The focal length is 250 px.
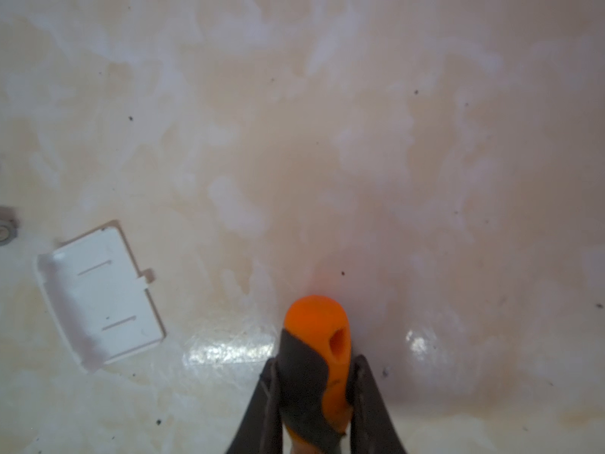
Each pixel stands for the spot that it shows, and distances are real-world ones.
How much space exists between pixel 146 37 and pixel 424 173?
108 mm

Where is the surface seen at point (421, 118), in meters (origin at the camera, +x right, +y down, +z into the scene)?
(0.040, -0.034, 0.083)

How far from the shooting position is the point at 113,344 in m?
0.109

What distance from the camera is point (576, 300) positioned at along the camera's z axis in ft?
0.271

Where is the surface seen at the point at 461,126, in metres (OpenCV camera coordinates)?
(0.052, -0.031, 0.082)

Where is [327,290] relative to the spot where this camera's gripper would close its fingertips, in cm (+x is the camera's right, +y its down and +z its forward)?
(0.6, -2.8, 0.1)

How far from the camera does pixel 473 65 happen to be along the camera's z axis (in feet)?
0.259

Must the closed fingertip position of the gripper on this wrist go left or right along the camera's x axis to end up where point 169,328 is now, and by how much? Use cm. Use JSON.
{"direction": "left", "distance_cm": 5.7}

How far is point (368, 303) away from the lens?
93mm

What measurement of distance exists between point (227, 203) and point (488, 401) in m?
0.119

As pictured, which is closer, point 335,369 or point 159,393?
point 335,369

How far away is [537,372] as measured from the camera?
87 millimetres

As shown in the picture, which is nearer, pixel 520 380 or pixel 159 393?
pixel 520 380

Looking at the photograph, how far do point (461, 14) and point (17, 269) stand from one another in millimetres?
193

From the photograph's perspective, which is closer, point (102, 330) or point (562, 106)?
point (562, 106)

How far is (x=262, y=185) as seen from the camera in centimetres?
9.4

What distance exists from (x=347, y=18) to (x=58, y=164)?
0.395ft

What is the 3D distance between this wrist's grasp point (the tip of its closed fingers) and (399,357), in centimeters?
3.4

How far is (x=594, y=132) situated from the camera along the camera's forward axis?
0.076m

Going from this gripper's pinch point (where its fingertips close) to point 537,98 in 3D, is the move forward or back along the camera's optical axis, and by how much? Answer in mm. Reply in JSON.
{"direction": "back", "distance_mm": 17}

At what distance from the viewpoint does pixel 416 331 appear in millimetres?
92

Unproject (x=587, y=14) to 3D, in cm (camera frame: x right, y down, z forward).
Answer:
(8.6, -6.0, 7.3)

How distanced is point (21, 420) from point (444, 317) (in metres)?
0.194

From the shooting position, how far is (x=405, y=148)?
3.34 inches

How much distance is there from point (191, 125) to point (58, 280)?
0.266 feet
